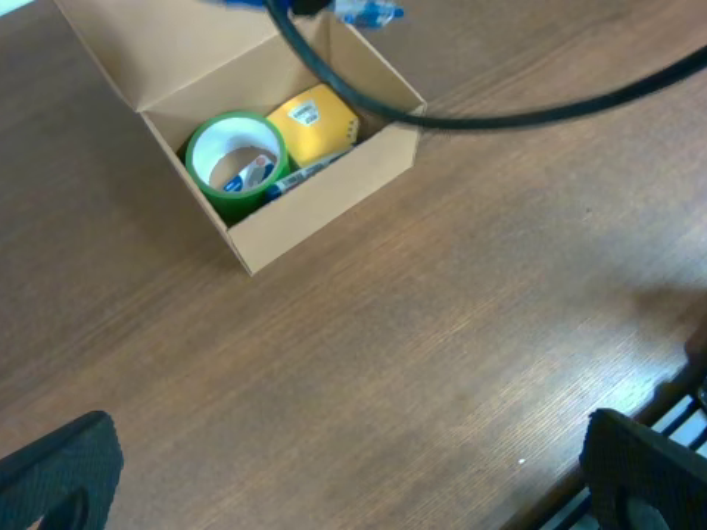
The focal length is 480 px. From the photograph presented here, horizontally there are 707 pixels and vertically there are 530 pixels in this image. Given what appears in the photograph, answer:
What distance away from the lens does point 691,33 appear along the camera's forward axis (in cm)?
53.4

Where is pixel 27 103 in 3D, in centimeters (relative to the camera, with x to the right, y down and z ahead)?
(-34.7, -17.2, 50.6)

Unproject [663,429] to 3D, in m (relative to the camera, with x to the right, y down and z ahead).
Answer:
(0.252, 0.133, 0.382)

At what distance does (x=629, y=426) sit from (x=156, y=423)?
39.5cm

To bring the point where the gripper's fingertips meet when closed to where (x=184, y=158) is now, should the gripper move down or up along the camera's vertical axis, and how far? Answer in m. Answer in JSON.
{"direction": "up", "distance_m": 0.128}

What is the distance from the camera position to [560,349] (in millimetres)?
418

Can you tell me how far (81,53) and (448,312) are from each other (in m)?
0.486

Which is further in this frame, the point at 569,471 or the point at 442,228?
the point at 442,228

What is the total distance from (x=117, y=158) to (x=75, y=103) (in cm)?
8.7

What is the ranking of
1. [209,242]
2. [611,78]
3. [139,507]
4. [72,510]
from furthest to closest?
1. [611,78]
2. [209,242]
3. [139,507]
4. [72,510]

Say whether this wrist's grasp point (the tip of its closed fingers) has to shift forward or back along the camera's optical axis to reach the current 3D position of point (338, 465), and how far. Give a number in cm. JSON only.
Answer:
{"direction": "forward", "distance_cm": 29.3}

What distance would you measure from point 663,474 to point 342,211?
399 mm

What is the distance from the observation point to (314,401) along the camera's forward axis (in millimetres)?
404

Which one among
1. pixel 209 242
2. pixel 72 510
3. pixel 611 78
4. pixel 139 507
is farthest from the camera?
pixel 611 78

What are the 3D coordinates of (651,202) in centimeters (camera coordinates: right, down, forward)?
(29.4, -6.2, 46.5)

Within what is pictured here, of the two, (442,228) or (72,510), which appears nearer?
(72,510)

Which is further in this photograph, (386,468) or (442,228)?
(442,228)

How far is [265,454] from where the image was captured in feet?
1.282

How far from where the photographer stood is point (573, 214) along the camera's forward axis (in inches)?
18.15

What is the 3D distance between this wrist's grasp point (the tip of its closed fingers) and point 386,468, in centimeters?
32.1

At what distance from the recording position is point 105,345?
16.56 inches

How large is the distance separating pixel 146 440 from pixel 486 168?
1.306 ft

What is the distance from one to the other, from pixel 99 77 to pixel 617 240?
1.844 ft

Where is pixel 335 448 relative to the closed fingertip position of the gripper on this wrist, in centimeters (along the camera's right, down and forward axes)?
(-1.5, 11.7, 29.7)

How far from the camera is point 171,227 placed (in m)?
0.457

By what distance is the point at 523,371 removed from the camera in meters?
0.412

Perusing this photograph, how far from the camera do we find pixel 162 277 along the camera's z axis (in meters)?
0.441
